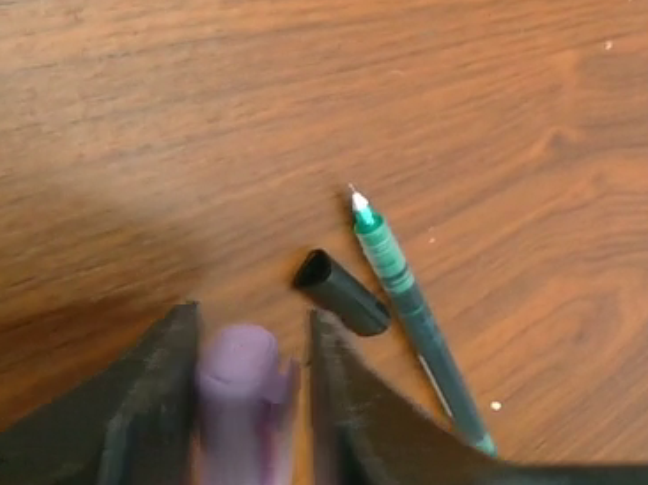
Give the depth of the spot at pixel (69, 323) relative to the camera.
6.0 in
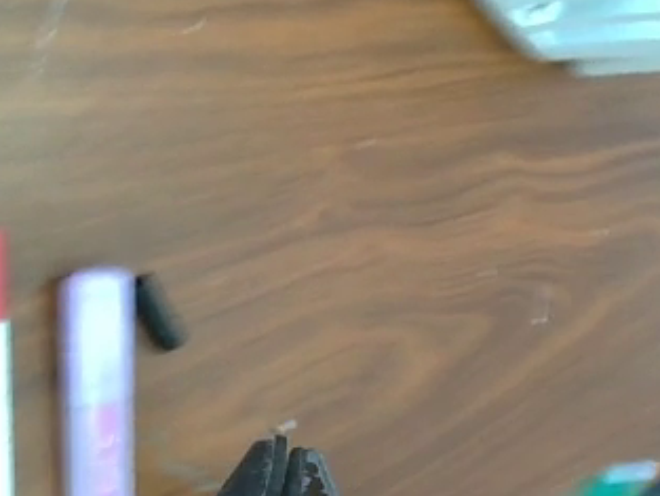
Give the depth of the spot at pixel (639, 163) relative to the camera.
23.5 in
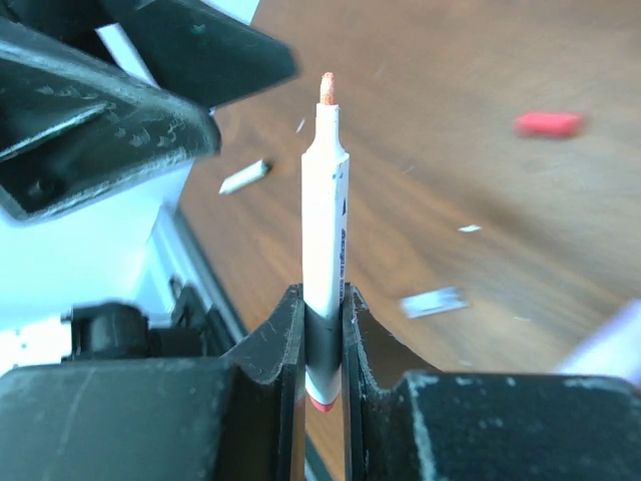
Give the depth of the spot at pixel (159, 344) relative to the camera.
17.1 in
